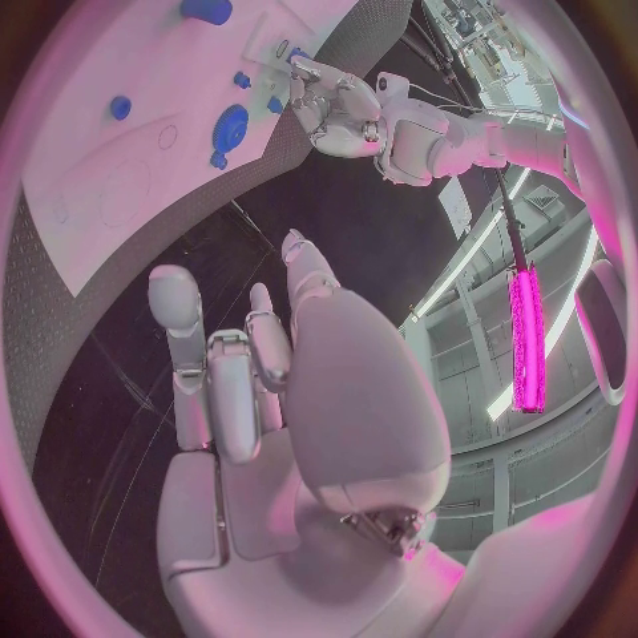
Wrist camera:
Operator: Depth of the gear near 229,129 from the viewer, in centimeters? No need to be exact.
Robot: 17 centimeters.
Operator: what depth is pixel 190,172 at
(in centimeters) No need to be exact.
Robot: 18 centimeters.
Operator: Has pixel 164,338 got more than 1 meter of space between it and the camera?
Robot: No.
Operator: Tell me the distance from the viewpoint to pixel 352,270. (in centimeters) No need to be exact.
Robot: 105 centimeters.
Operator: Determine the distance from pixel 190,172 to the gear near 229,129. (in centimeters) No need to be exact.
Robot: 7 centimeters.
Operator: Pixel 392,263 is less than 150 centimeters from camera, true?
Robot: Yes.
